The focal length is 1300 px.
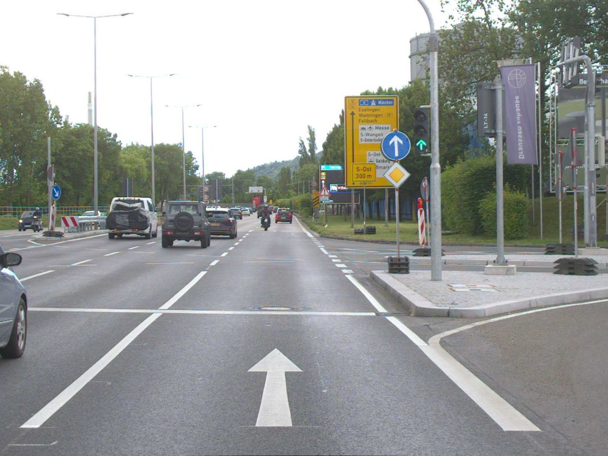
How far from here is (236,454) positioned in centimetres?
817

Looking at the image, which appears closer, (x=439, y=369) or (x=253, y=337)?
(x=439, y=369)

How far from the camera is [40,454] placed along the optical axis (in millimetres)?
8157

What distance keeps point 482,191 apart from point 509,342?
4085 cm

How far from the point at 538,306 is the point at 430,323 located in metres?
3.07

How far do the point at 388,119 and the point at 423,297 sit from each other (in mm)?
58465

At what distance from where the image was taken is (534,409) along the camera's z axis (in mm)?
9991

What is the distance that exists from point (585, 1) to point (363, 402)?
45.9 metres

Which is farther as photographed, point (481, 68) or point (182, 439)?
point (481, 68)

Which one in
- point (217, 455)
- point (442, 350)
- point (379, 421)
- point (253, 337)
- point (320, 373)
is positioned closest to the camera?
point (217, 455)

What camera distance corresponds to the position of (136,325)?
16.8 m

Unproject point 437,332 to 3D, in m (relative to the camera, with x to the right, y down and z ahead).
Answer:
(1.65, 1.29, 16.20)

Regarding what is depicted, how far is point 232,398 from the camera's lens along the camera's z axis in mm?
10517

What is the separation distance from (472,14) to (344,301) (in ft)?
169

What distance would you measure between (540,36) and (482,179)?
809cm

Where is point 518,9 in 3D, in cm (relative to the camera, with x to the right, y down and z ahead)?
(1106, -1118, 6724)

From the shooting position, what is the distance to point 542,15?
56.9 meters

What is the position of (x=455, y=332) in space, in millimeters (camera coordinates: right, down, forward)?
(1872, 1289, 16173)

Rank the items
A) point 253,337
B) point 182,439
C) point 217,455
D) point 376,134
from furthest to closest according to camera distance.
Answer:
point 376,134 > point 253,337 > point 182,439 > point 217,455

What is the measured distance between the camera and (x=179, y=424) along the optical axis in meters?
9.30

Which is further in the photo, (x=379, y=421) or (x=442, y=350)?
(x=442, y=350)

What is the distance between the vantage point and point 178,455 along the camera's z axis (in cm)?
813

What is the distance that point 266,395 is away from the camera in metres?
10.9
